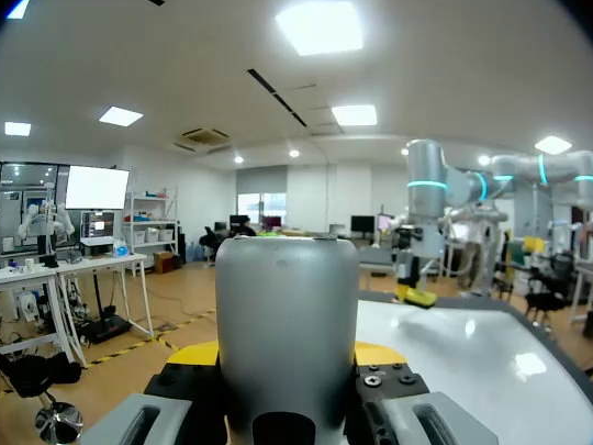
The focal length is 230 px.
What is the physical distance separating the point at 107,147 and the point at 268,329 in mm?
5485

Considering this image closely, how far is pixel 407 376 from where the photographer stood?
0.06 metres

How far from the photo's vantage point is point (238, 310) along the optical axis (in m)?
0.07

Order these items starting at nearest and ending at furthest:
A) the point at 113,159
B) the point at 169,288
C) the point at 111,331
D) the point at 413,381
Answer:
the point at 413,381 → the point at 111,331 → the point at 169,288 → the point at 113,159

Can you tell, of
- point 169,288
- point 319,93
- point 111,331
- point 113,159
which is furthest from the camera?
point 113,159

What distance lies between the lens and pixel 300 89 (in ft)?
8.34

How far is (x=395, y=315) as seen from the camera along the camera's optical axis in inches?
23.19

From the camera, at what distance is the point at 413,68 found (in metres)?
1.81

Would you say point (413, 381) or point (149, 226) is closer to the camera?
point (413, 381)

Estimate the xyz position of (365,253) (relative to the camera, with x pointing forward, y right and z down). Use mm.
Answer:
(2082, 638, 278)

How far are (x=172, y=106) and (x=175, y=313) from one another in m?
2.71

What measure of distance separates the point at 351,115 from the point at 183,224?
4109mm

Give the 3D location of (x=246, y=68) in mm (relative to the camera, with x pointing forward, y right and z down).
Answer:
(2060, -515, -1664)

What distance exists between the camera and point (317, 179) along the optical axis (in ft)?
17.36

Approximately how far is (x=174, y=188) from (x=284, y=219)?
105.55 inches

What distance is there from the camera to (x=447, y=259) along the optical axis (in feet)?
13.45

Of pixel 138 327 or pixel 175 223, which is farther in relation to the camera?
pixel 175 223

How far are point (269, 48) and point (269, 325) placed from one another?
2.41 m

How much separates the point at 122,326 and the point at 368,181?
4891 mm

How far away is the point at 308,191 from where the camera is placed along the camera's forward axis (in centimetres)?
536.6

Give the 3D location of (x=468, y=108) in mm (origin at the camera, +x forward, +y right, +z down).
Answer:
(2183, 2267, -1581)

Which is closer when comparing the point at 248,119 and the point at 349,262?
the point at 349,262

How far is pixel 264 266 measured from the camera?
67 mm
